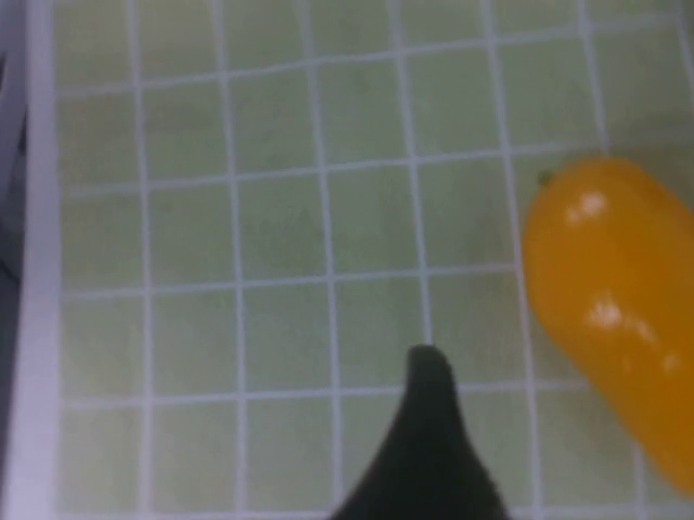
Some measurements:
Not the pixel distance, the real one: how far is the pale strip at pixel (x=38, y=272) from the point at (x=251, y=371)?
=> It comes to 0.103 m.
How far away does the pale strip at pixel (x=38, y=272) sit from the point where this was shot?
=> Maybe 0.289 m.
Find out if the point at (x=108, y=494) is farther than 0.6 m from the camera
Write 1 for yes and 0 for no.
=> 0
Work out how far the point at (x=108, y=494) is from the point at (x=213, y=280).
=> Estimated: 0.099 m.
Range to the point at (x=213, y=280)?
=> I'd say 0.282 m.
